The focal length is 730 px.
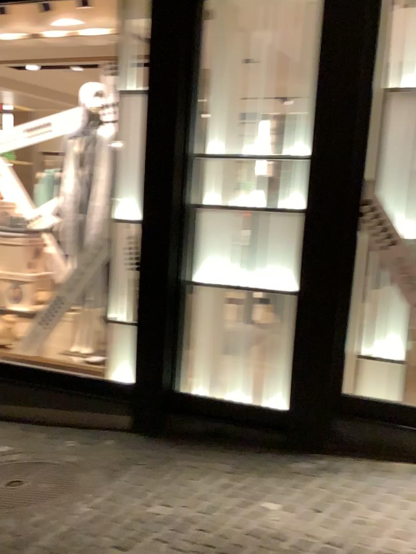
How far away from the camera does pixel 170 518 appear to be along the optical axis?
3310 mm

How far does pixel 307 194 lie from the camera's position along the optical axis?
4071mm

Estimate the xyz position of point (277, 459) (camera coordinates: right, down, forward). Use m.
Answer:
(0.38, 1.01, 4.02)

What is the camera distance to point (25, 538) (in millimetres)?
3109

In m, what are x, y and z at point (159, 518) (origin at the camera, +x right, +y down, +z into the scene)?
(-0.22, 1.11, 3.31)

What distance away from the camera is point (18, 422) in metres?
4.81

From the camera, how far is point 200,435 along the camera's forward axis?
438 centimetres

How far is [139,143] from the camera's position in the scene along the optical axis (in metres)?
4.43

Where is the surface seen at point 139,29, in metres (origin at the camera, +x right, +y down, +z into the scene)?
(-0.41, -1.44, 4.38)

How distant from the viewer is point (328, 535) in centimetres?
309

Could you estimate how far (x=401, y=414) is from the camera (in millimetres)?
4060

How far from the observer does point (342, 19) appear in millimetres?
3972
